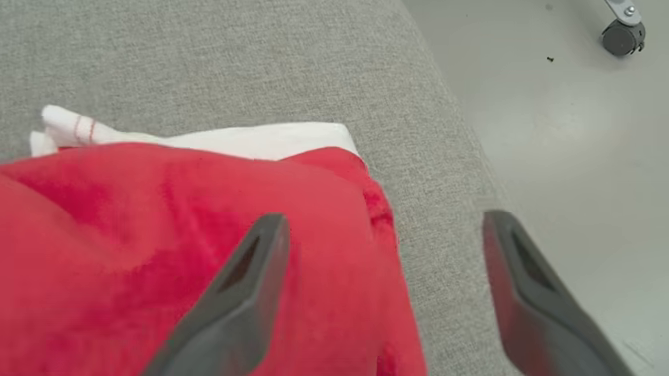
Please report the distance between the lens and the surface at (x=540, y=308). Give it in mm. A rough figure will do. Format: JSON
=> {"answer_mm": 76}
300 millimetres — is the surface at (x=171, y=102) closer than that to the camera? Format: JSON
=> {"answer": true}
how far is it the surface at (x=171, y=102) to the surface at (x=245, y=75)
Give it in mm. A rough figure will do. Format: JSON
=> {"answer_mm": 33}
